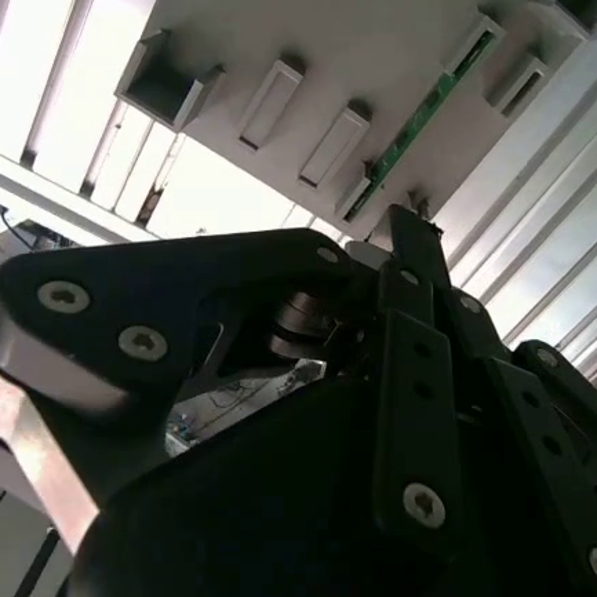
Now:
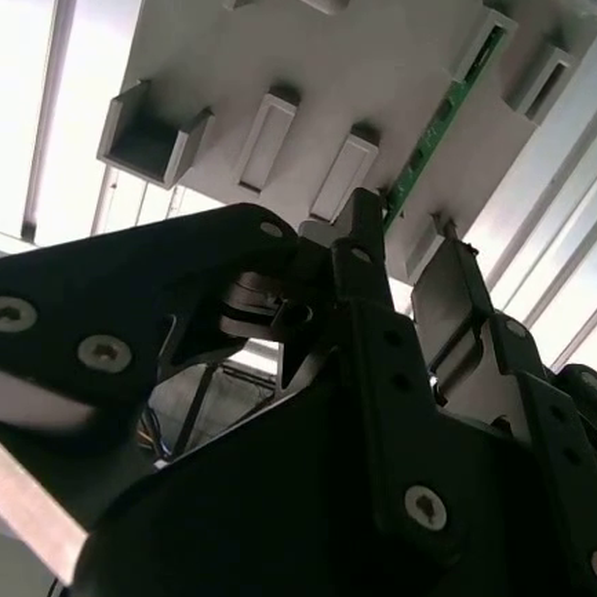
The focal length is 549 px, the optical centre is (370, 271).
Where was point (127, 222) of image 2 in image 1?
[125, 163]
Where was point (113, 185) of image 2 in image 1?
[117, 125]
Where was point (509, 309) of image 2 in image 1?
[466, 287]
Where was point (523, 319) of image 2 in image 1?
[478, 297]
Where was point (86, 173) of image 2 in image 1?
[94, 109]
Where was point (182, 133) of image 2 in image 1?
[198, 83]
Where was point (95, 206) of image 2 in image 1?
[97, 143]
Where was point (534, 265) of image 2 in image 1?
[492, 251]
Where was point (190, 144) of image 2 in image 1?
[201, 95]
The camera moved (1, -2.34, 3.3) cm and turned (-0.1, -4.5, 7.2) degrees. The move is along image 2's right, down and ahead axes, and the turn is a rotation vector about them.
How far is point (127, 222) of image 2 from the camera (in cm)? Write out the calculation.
Same point in image 1: (125, 163)
Lens distortion: small
Corrected for the turn = (125, 163) rotated by (0.1, 4.5, -7.2) degrees = (164, 193)
Disparity in x = 164 − 127 = 37 px
Pixels from centre = 164 − 370 = -206 px
Depth = (focal length × move right − pixels from centre × move ahead) ÷ disparity = (549 × 1 − (-206) × 3.3) ÷ 37 = (549 − (-679.8)) ÷ 37 = 1228.8 ÷ 37 = 33.2 cm
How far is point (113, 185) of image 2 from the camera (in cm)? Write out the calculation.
Same point in image 1: (117, 125)
Lens distortion: small
Corrected for the turn = (117, 125) rotated by (0.1, 4.5, -7.2) degrees = (152, 158)
Disparity in x = 152 − 113 = 39 px
Pixels from centre = 152 − 370 = -218 px
Depth = (focal length × move right − pixels from centre × move ahead) ÷ disparity = (549 × 1 − (-218) × 3.3) ÷ 39 = (549 − (-719.4)) ÷ 39 = 1268.4 ÷ 39 = 32.5 cm
